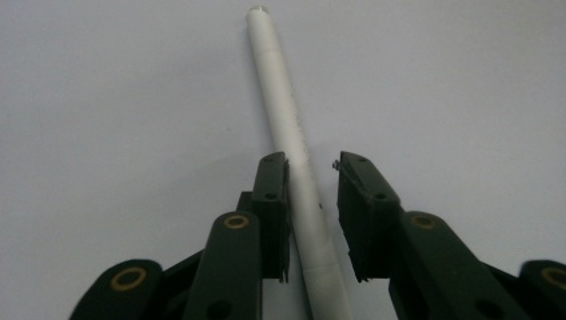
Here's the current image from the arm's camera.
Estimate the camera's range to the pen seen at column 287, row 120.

12.0 centimetres

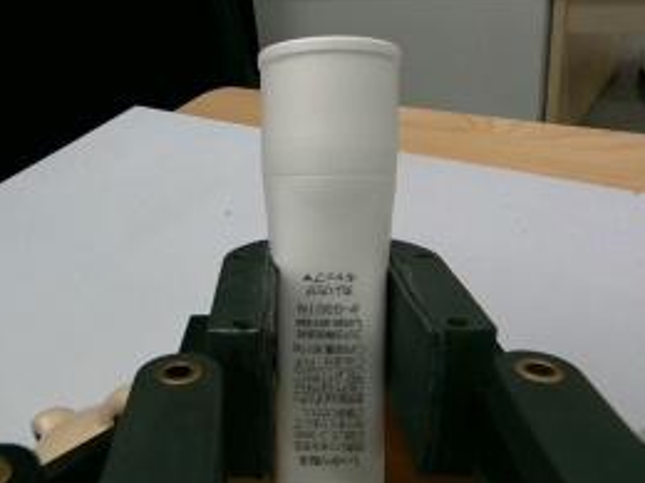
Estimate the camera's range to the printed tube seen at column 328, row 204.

7.6 centimetres

